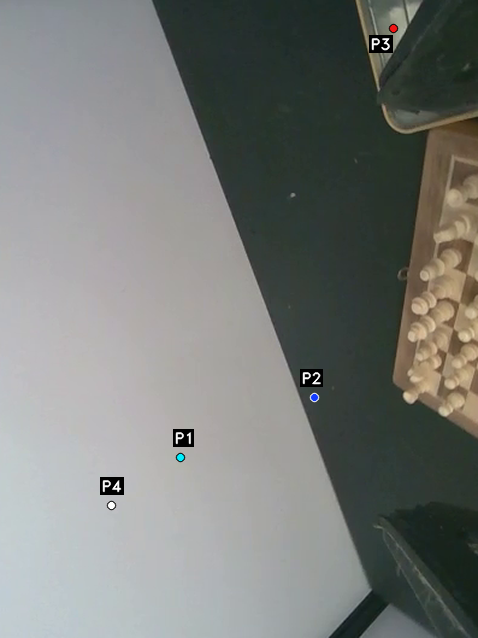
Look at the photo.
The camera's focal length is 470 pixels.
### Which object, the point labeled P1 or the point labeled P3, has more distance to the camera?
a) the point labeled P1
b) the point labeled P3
a) the point labeled P1

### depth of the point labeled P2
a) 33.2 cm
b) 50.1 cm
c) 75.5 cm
c) 75.5 cm

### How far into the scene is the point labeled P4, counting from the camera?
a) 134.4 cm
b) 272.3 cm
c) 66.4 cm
c) 66.4 cm

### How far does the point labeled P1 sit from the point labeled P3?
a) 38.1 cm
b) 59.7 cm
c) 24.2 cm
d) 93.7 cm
b) 59.7 cm

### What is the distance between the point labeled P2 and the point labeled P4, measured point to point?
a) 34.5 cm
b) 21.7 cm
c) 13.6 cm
a) 34.5 cm

